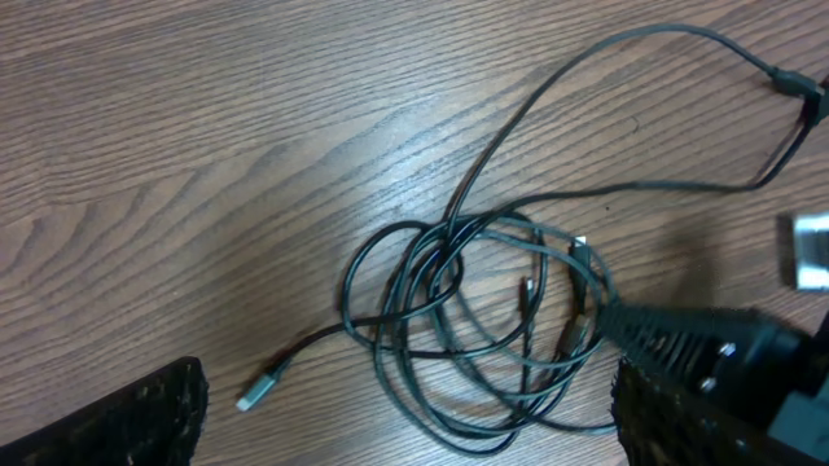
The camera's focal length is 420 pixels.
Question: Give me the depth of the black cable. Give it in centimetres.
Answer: approximately 27.9 cm

